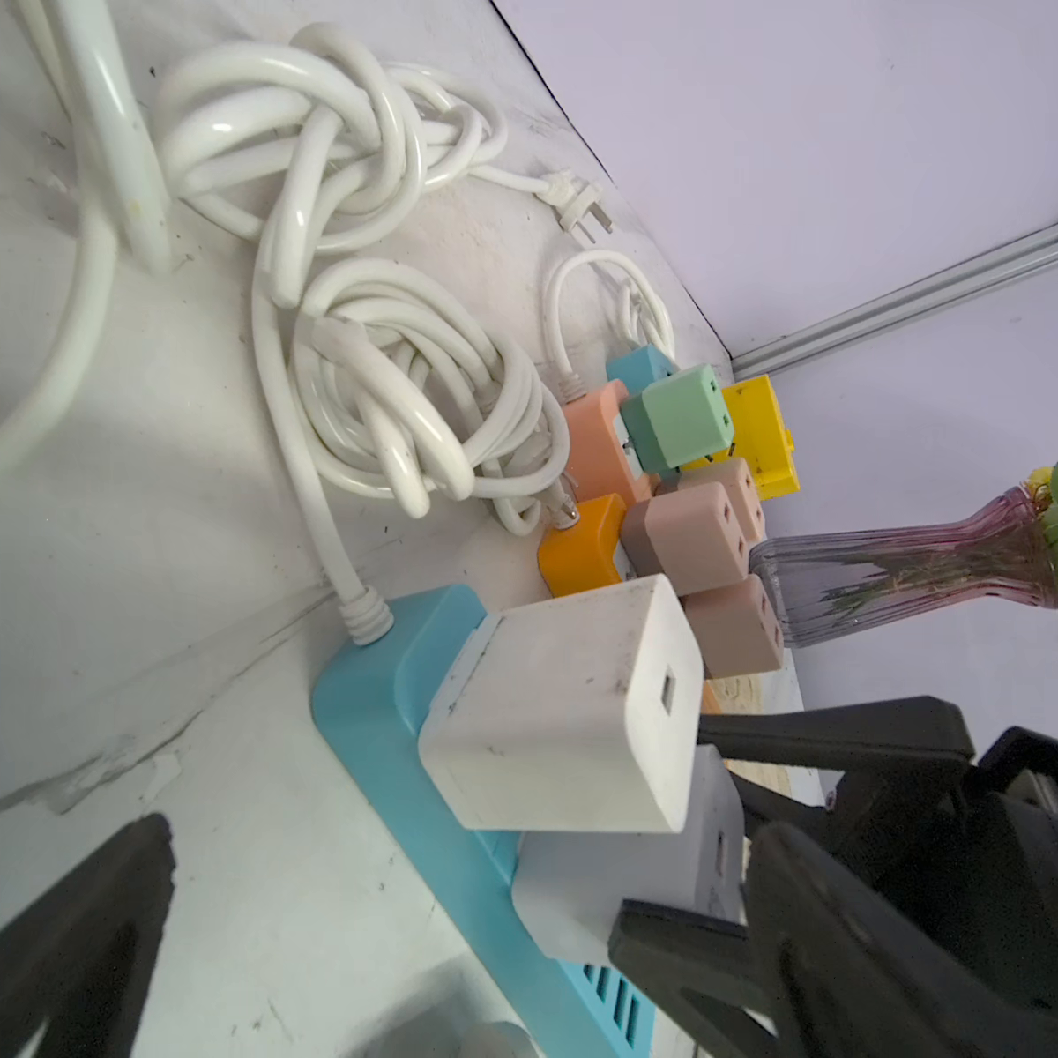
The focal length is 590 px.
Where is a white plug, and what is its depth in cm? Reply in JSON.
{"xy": [560, 729], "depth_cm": 12.6}
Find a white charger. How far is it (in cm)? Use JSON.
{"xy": [577, 872], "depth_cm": 15.4}
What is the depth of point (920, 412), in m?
0.69
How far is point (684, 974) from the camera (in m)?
0.14
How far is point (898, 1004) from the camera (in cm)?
6.7
